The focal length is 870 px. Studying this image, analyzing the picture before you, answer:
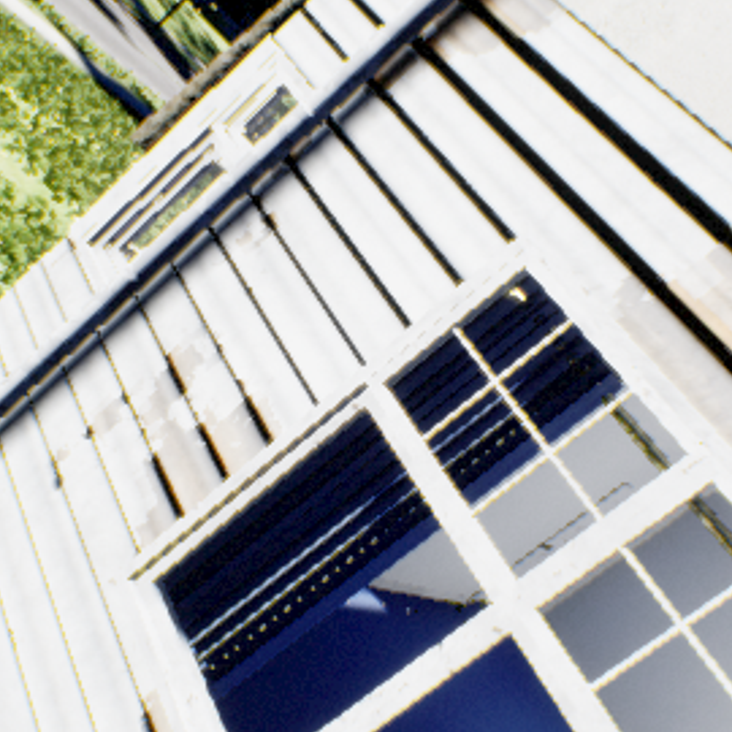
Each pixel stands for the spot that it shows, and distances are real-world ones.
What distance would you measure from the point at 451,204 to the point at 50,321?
268 centimetres

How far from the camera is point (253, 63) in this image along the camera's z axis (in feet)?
15.4

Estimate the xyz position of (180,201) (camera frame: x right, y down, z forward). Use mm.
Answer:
(-1086, -962, 4978)

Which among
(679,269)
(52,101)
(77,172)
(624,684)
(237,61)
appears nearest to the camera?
(679,269)

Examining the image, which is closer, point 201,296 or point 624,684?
point 201,296

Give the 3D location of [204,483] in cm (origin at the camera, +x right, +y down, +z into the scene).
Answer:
(-63, 45, 334)

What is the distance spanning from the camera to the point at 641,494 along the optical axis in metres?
2.60

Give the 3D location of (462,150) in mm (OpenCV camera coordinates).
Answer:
(356, -816, 3254)

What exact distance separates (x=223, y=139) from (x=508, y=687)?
22.5ft

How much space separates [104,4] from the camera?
28.4 m

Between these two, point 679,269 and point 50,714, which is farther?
point 50,714

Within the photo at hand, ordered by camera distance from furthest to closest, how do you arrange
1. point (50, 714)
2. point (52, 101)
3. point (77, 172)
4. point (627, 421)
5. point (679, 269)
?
point (52, 101)
point (77, 172)
point (50, 714)
point (627, 421)
point (679, 269)

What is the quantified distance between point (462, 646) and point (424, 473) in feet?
1.88

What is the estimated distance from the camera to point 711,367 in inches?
103

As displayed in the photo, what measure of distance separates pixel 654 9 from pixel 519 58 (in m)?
0.49

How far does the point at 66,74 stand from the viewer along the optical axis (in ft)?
55.7

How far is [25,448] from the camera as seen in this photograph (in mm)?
3846

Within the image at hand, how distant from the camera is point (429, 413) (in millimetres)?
3254

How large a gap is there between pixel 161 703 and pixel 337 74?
8.20 ft

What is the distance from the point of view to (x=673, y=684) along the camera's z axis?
1149cm

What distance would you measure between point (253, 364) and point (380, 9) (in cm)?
213

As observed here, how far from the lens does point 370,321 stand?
3.22 m

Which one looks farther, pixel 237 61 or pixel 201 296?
pixel 237 61
